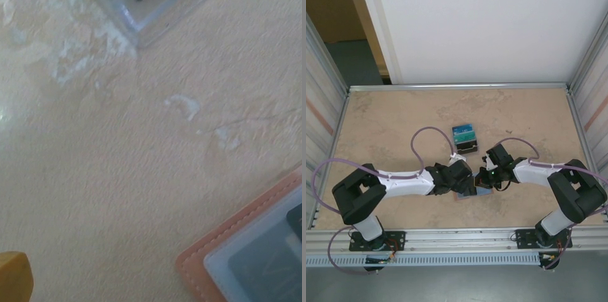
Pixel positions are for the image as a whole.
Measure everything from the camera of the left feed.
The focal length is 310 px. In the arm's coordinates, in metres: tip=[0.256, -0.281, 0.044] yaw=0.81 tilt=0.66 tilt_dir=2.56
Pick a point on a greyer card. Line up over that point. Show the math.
Greyer card: at (284, 277)
Where the gripper would land: (189, 250)
Gap right in the picture: about 0.034 m
Gap up in the picture: about -0.008 m
Picture right, in the arm's axes = (cos(yaw), sin(yaw)) = (cos(0.81), sin(0.81)) = (0.689, 0.724)
Picture up, in the arm's axes = (-sin(yaw), cos(yaw)) = (-0.724, 0.689)
Move = gap right * picture right + gap up * picture up = 0.034 * (0.689, 0.724) + (-0.008) * (-0.724, 0.689) = (0.029, 0.019) m
New position = tip + move = (0.256, -0.281) + (0.029, 0.019) = (0.285, -0.262) m
Distance to move = sqrt(0.029^2 + 0.019^2) = 0.035 m
Lined up before moving (within 0.02 m)? 0.035 >= 0.02, so no
